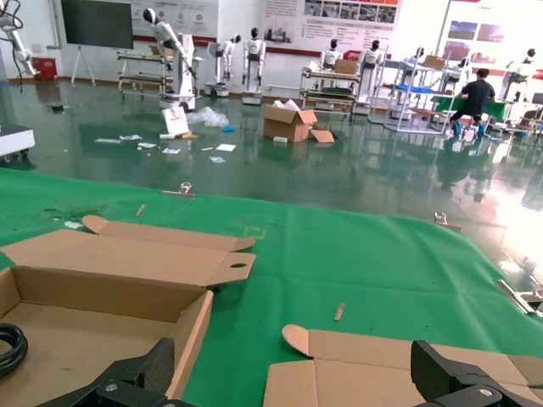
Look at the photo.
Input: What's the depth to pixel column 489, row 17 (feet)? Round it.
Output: 18 feet.
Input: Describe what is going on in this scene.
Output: Open cardboard boxes sit on a green-covered table in the foreground, with black gripper parts at the bottom edge. Beyond the table is a large room with a shiny green floor, scattered litter and several white and black robots. A person in dark clothes is sitting near the racks on the right.
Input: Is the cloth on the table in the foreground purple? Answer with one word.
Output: No
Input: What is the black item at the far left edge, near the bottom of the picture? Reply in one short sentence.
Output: It is a coiled black cable lying in an open cardboard box.
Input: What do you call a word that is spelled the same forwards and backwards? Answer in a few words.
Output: A palindrome
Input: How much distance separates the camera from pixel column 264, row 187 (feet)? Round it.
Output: 10 feet.
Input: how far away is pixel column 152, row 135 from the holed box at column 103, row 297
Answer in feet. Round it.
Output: 13 feet.
